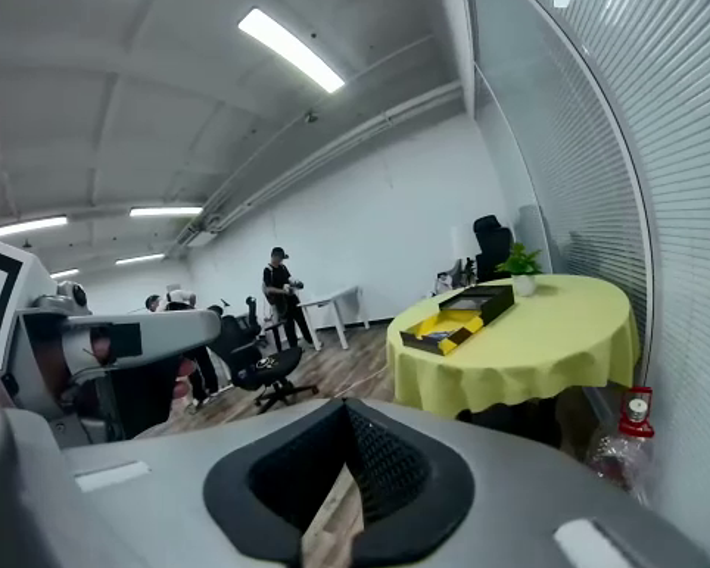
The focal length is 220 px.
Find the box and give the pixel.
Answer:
(454,324)

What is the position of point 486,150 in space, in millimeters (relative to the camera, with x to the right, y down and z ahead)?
(1618, -1618, 2264)

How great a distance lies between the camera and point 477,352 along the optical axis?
0.572 meters

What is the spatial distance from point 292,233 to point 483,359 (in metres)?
4.040

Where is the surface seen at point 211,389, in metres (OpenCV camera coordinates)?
(-1.886, 1.401, 2.460)

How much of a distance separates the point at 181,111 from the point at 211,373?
11.840 ft

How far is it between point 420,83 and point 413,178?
1.371 meters

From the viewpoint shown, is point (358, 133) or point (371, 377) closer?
point (371, 377)

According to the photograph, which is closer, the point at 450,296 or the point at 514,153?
the point at 450,296

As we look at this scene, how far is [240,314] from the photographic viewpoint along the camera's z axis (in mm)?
5401

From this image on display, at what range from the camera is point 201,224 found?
174.21 inches

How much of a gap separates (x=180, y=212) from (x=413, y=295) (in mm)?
4165

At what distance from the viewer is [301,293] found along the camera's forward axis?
4254 mm

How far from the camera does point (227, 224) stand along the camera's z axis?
14.294 feet

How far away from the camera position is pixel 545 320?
592mm

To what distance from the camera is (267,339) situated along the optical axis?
472.8 cm

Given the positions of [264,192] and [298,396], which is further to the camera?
[264,192]

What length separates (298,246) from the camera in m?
4.082
